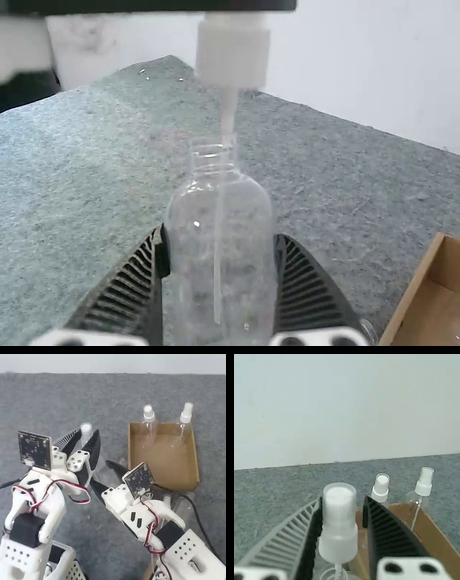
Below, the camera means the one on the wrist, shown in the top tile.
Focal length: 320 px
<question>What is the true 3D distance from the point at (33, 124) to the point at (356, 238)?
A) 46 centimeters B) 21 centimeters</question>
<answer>A)</answer>
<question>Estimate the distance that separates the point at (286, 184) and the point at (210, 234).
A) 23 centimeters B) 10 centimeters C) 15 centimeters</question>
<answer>A)</answer>
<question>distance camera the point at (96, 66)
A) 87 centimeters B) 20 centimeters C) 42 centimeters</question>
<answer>A)</answer>
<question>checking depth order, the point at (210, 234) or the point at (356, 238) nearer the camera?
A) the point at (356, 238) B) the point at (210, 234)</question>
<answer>B)</answer>
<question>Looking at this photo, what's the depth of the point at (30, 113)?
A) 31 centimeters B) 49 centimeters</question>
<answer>B)</answer>
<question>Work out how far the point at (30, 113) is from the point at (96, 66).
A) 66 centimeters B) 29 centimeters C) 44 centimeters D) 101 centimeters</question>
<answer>C)</answer>
